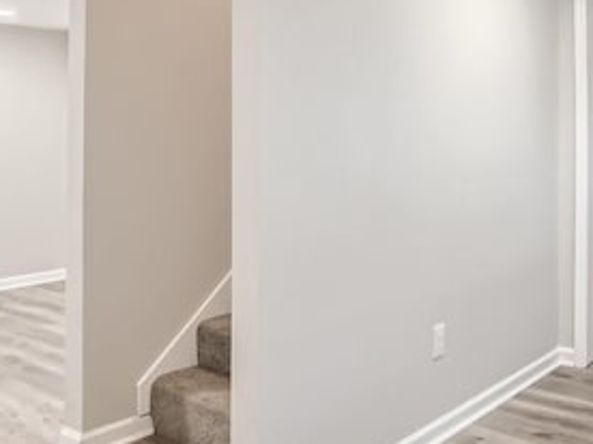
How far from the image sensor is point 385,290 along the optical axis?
9.08 feet

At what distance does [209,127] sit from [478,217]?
1.35 m

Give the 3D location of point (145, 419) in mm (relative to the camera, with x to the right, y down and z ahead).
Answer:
(-634, 837, 3292)

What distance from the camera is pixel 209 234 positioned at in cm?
350

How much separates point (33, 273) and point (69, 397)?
13.4 feet

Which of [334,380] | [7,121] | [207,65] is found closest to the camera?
[334,380]

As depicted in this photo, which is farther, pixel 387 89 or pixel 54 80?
pixel 54 80

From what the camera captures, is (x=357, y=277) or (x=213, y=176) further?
(x=213, y=176)

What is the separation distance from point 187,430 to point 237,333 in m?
0.97

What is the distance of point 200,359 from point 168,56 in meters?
1.41

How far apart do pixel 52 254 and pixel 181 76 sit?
4256mm

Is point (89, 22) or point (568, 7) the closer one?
point (89, 22)

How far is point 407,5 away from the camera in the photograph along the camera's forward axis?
2.73 m

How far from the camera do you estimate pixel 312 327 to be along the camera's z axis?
8.11 feet

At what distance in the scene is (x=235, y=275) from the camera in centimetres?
235

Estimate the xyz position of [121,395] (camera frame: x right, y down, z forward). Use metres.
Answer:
(-0.72, 0.72, 3.22)

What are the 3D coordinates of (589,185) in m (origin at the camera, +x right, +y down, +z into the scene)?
(1.69, -0.21, 3.90)

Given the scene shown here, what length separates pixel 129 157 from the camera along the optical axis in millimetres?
3130

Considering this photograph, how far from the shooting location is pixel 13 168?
21.9 feet

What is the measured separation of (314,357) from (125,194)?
1.17 m

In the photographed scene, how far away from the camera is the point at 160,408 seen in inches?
128

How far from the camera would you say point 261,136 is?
2.22 metres

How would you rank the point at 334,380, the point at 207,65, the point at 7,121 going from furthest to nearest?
the point at 7,121, the point at 207,65, the point at 334,380
